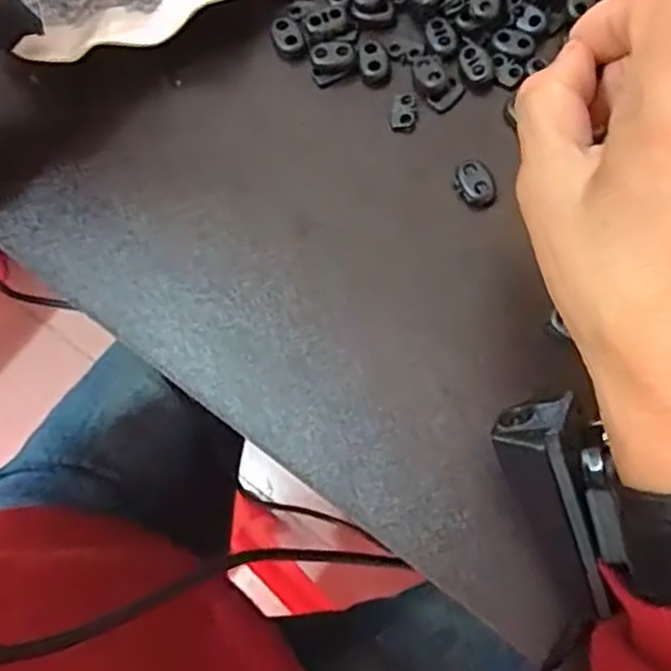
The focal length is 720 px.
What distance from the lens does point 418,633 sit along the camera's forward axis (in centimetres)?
48.4

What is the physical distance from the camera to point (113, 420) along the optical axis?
559 mm

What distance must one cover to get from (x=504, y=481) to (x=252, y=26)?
0.242 m

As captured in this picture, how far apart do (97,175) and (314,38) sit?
118 millimetres

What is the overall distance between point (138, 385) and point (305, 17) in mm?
328

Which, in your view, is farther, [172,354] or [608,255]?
[172,354]

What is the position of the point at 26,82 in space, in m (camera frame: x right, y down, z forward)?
(-0.137, -0.116, 0.347)

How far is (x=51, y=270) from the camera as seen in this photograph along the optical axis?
0.328 m

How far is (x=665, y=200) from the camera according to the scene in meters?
0.161

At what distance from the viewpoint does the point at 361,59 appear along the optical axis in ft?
1.095

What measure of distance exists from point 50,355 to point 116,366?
0.641 m

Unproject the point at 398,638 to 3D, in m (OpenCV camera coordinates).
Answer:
(0.044, 0.194, 0.487)

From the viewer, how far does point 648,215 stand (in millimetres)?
164

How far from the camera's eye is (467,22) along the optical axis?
327 millimetres

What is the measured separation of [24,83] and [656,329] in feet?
0.992

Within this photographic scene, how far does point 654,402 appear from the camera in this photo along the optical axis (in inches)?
6.99

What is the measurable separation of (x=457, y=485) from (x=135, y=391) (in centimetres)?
35.1

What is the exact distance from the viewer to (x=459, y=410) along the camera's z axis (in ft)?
0.958

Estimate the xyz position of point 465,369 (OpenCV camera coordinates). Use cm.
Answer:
(5.5, 1.3, 29.7)
